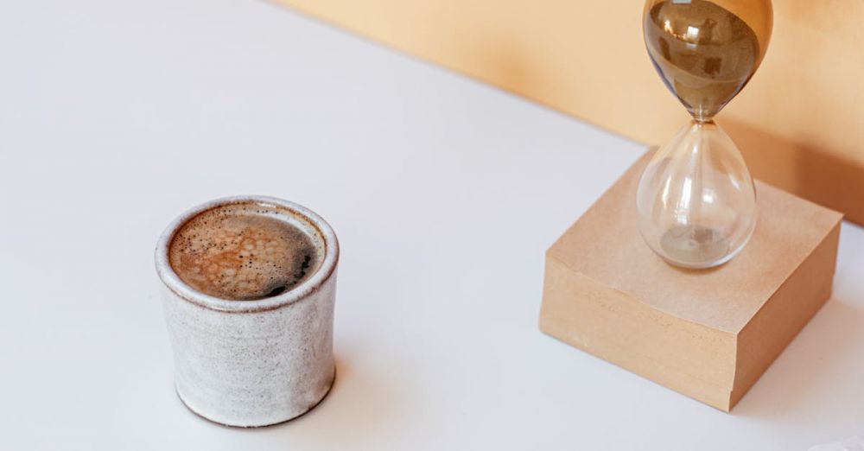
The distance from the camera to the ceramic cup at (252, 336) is 0.938 m.
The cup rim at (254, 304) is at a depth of 0.927 m.
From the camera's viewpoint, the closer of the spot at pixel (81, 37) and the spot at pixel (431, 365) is the spot at pixel (431, 365).
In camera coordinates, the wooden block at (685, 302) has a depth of 0.995 m.
